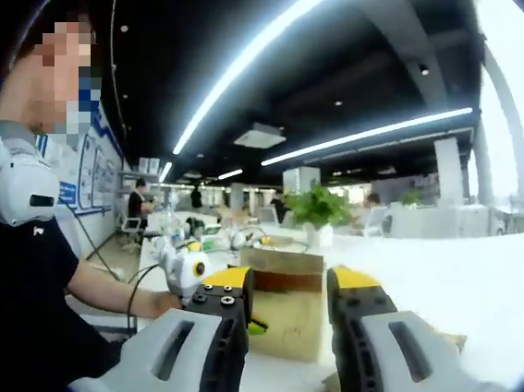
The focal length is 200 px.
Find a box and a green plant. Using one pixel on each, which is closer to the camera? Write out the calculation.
Box: at (288, 298), depth ≈ 20.9 cm
Green plant: at (320, 207), depth ≈ 94.3 cm
Compare the depths: 20.9 < 94.3
Answer: box
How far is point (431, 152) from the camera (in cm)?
439.8
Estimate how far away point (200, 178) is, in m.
5.56
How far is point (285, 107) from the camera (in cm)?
343.4
